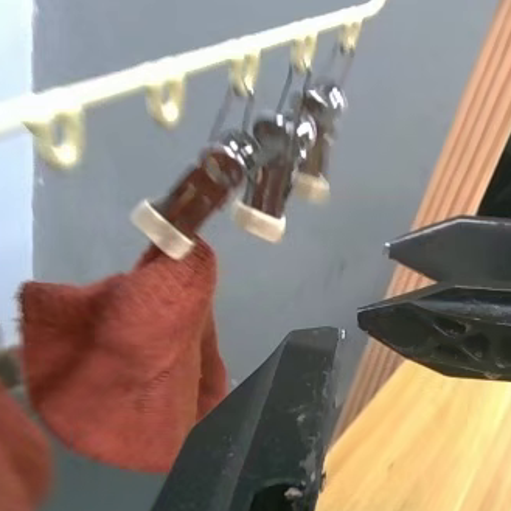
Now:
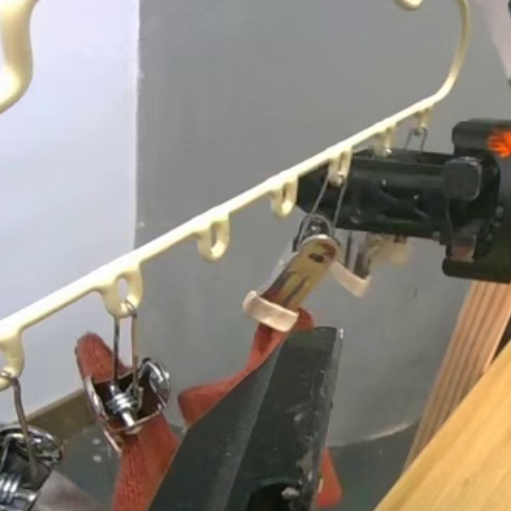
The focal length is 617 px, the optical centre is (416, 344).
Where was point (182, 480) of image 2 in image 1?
on the gripper
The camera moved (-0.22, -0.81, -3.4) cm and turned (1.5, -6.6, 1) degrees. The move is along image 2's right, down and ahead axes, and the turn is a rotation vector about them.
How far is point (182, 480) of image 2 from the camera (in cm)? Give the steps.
Match in image 1: it moves with the camera, so can't triangulate
Depth by eye ≈ 6.4 cm
